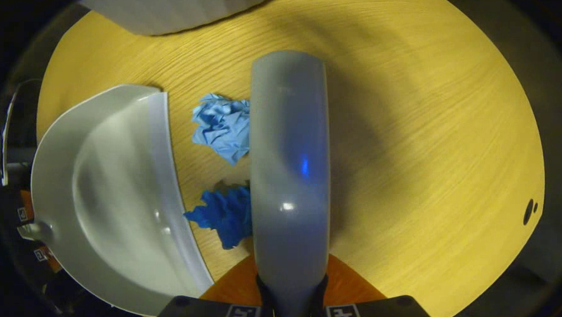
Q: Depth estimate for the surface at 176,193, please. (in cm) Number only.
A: 14
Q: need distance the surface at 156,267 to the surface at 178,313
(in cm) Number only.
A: 14
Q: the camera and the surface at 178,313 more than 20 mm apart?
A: yep
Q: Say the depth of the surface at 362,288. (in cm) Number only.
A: 8
